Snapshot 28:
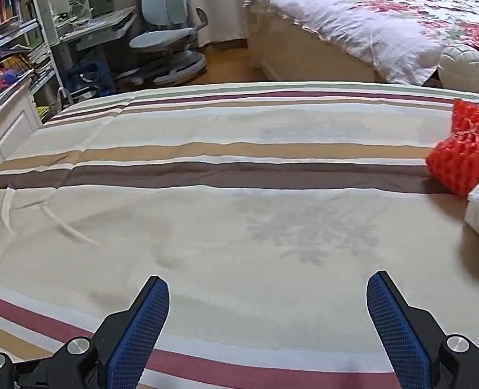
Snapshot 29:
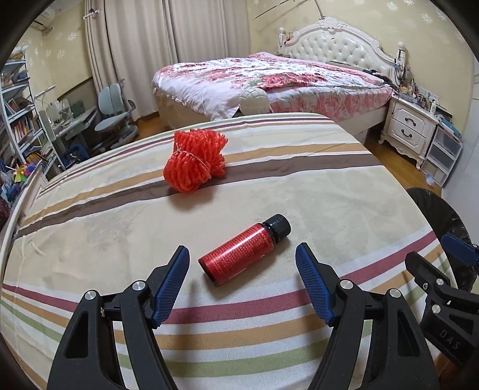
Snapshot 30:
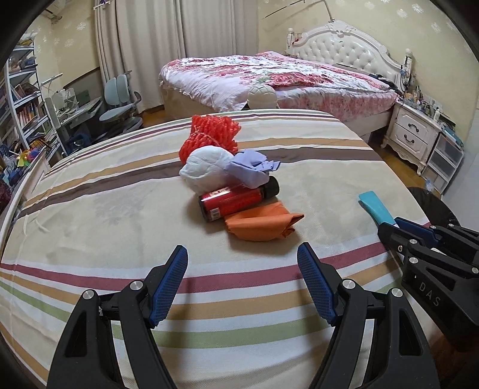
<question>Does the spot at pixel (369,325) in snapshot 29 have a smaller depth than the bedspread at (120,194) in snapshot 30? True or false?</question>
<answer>true</answer>
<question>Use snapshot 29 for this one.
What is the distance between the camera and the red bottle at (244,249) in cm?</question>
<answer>around 11.9 cm</answer>
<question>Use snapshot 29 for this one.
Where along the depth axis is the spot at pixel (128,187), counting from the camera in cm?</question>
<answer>around 21.3 cm</answer>
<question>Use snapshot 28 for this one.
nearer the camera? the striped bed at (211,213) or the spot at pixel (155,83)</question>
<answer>the striped bed at (211,213)</answer>
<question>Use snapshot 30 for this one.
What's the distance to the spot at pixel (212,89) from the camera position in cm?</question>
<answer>around 58.3 cm</answer>
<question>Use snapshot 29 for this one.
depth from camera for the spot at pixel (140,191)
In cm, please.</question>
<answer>around 20.4 cm</answer>
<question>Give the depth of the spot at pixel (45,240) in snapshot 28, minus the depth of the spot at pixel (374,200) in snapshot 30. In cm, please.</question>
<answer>5.5 cm</answer>
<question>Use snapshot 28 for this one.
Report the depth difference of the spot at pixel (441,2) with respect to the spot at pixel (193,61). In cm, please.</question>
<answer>around -131.8 cm</answer>
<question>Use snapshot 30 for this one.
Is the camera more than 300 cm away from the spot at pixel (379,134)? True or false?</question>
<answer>false</answer>
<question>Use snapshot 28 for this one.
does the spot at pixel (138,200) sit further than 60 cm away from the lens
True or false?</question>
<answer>false</answer>
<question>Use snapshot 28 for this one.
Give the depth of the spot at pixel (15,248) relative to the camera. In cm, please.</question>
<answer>around 20.8 cm</answer>
